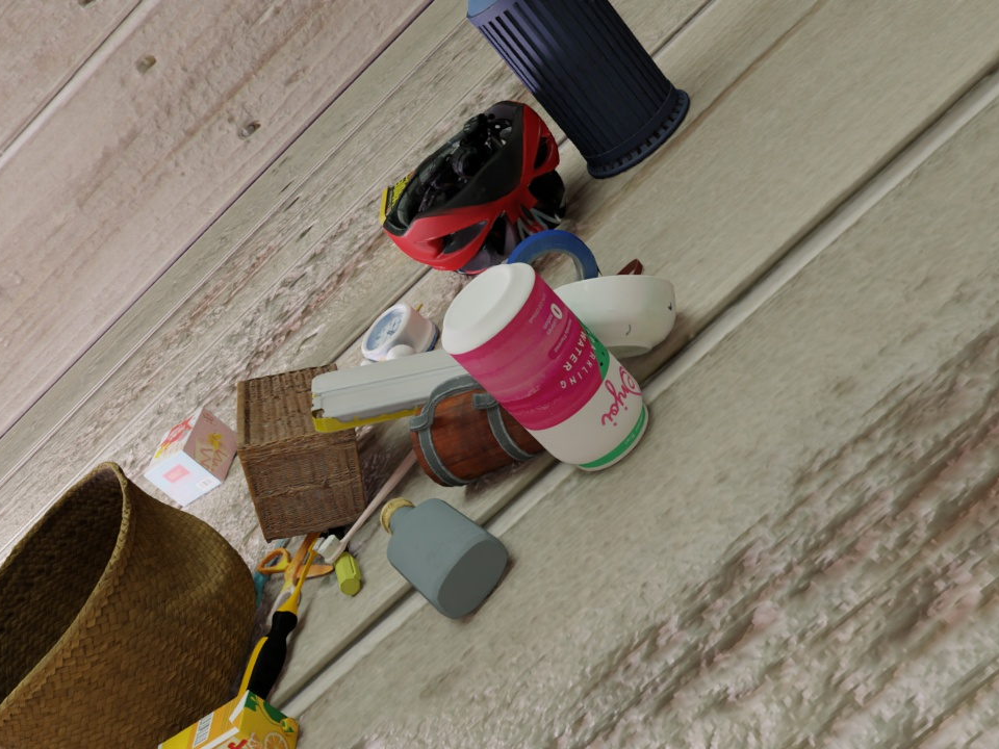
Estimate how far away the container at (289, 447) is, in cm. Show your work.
Opposite edges: (282, 373), (313, 532)
True size ~ 17.1 cm
Size in the image = sqrt((313 - 282)**2 + (532 - 373)**2) = 162 px
Focal length ~ 950 px
Depth = focal length * true size / size in the image = 950 * 17.1 / 162 = 100.3 cm
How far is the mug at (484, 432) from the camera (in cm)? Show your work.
Opposite edges: (438, 386), (517, 464)
True size ~ 9.6 cm
Size in the image = sqrt((517 - 438)**2 + (464 - 386)**2) = 111 px
Depth = focal length * true size / size in the image = 950 * 9.6 / 111 = 82.2 cm
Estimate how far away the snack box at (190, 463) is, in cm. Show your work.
Opposite edges: (223, 422), (165, 494)
True size ~ 13.2 cm
Size in the image = sqrt((223 - 165)**2 + (494 - 422)**2) = 92 px
Depth = focal length * true size / size in the image = 950 * 13.2 / 92 = 136.3 cm
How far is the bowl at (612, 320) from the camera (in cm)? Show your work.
Opposite edges: (556, 294), (675, 294)
True size ~ 9.8 cm
Size in the image = 675 - 556 = 119 px
Depth = focal length * true size / size in the image = 950 * 9.8 / 119 = 78.2 cm
